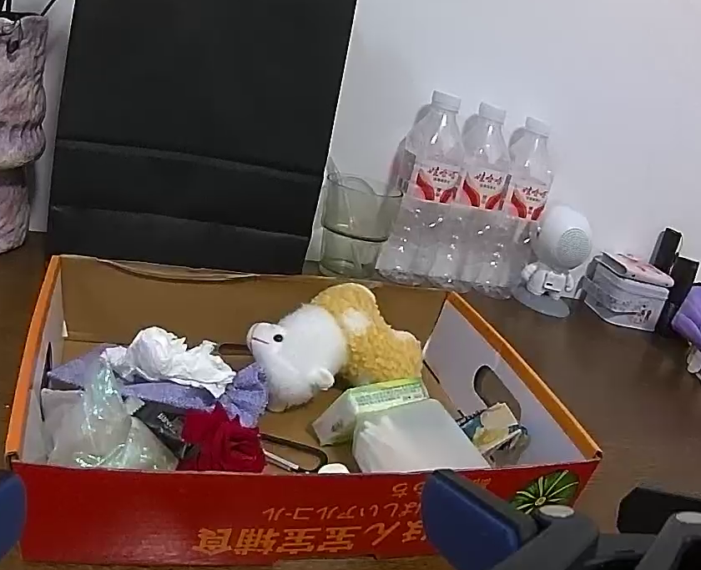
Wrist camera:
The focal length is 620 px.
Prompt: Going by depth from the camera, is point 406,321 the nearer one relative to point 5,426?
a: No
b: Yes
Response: a: No

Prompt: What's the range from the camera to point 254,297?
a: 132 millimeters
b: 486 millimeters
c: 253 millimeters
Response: b: 486 millimeters

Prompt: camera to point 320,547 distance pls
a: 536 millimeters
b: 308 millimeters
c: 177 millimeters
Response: b: 308 millimeters

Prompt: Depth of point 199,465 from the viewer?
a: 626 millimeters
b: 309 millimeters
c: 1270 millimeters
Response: b: 309 millimeters

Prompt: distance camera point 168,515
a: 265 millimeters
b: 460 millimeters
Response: a: 265 millimeters

